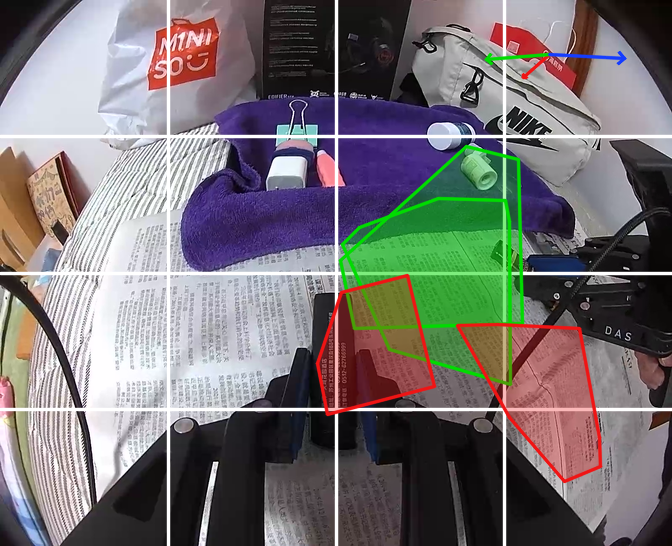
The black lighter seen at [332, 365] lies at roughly 0.112 m from the camera.
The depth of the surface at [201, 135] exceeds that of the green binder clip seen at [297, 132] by 0.036 m.
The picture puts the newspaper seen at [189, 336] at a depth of 0.124 m.
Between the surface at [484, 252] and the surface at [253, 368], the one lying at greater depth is the surface at [484, 252].
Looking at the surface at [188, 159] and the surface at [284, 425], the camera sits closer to the surface at [284, 425].
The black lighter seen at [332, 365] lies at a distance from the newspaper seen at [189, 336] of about 0.079 m.
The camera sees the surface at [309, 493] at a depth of 0.086 m.
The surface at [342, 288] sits 0.151 m from the camera.
